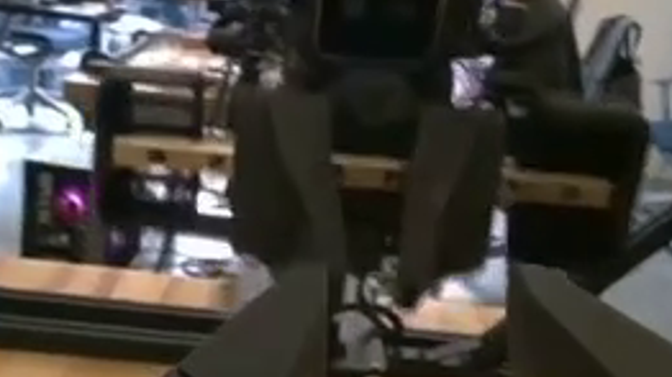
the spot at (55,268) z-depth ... 0.813m
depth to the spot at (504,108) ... 0.277m
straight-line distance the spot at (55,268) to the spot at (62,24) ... 3.269m
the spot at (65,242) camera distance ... 2.373m
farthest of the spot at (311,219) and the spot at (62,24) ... the spot at (62,24)
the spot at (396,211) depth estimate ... 0.262m
